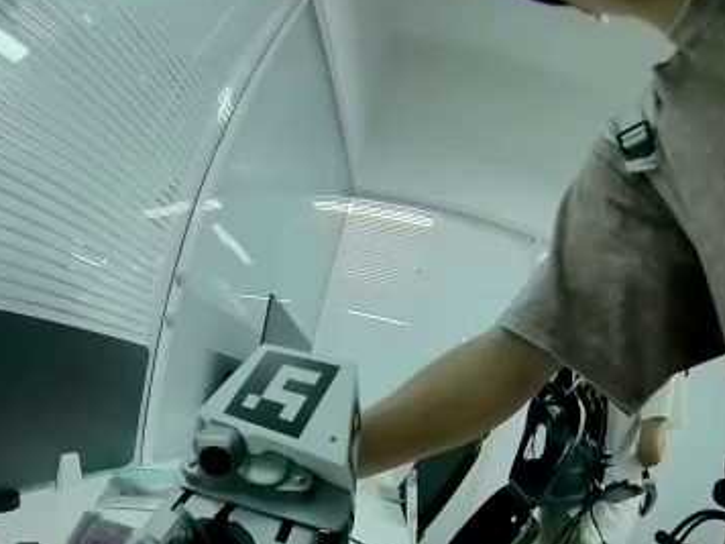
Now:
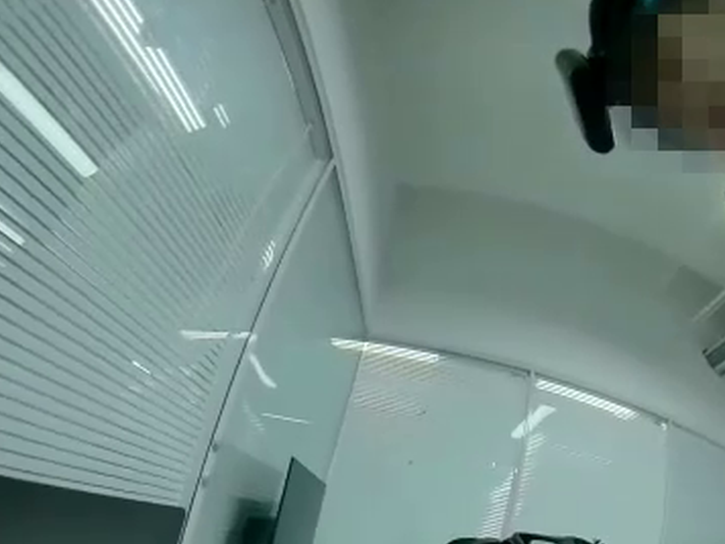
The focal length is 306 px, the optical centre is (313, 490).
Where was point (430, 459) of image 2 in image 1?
[425, 326]
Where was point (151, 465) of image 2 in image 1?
[104, 298]
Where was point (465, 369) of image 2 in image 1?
[464, 231]
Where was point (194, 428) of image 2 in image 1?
[153, 260]
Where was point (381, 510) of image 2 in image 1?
[373, 380]
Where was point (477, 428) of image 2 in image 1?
[476, 295]
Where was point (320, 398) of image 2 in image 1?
[302, 252]
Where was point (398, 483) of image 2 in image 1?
[390, 352]
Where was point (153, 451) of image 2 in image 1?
[105, 281]
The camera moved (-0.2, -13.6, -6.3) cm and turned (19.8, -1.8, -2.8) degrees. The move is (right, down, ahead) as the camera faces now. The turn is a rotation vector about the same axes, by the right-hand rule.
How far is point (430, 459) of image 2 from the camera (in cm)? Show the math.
Same point in image 1: (425, 326)
Lens distortion: too large to triangulate
Depth ≈ 194.0 cm
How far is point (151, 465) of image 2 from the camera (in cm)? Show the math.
Same point in image 1: (104, 298)
Lens distortion: too large to triangulate
Depth ≈ 58.9 cm
